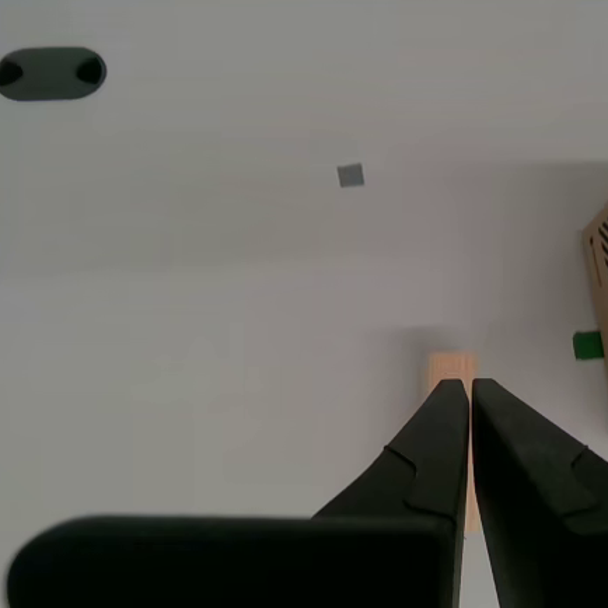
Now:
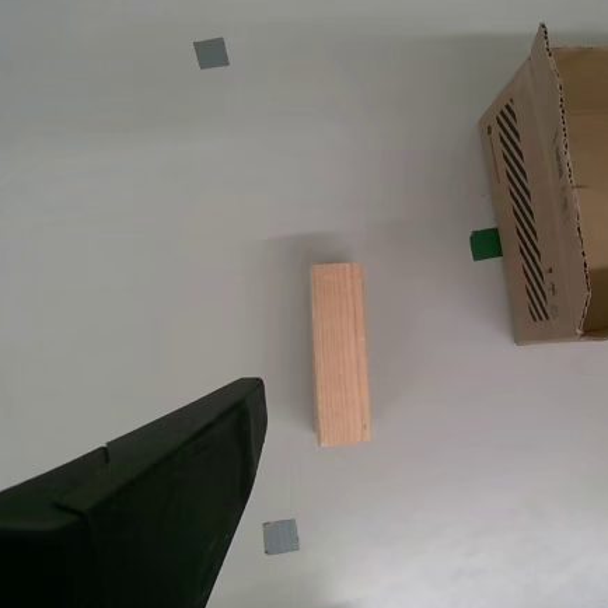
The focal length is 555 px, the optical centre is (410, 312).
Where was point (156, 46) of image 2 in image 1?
[307, 170]
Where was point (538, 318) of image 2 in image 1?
out of view
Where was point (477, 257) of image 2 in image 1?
[579, 356]
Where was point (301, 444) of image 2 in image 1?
hidden
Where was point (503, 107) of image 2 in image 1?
[606, 219]
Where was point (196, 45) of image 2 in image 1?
[339, 169]
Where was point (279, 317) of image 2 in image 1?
[393, 402]
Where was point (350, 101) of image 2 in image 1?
[465, 215]
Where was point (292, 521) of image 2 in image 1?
out of view
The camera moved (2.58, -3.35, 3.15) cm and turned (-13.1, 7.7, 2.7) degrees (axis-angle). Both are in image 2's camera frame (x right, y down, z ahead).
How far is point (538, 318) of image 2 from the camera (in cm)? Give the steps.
Same point in image 1: out of view, so can't triangulate
Depth ≈ 41.8 cm
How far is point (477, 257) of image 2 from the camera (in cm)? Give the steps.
Same point in image 1: (579, 356)
Lens distortion: small
Corrected for the turn = (579, 356) rotated by (13.1, -7.7, -2.7) degrees = (500, 223)
Parallax in y = 223 - 257 = -34 px
Pixels from centre = 223 - 312 = -89 px
Depth = (focal length · move down - pixels from centre · move ahead) / parallax = (555 · (-3.35) - (-89) · 3.15) / (-34) = (-1859.25 - (-280.35)) / (-34) = -1578.9 / (-34) = 46.4 cm
